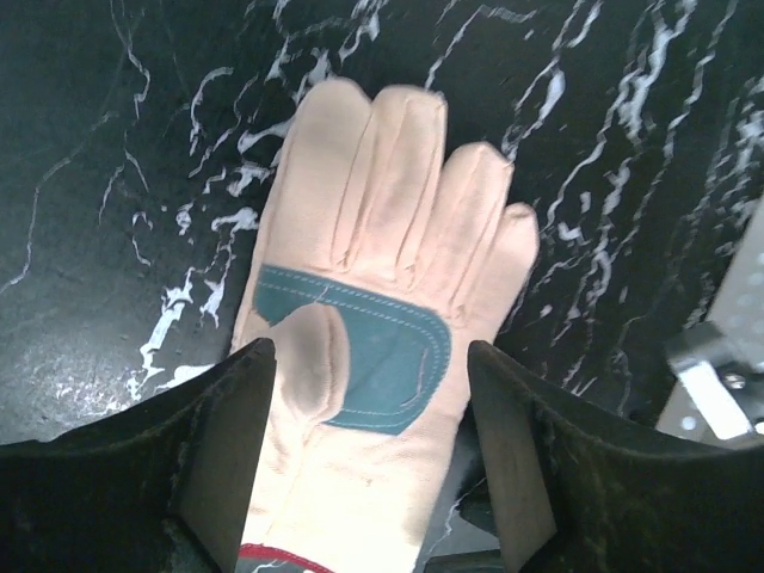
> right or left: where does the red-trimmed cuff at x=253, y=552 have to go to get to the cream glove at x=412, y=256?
right
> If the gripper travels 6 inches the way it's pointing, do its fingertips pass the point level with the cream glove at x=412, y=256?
yes
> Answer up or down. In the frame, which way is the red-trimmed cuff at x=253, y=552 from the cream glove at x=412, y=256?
down
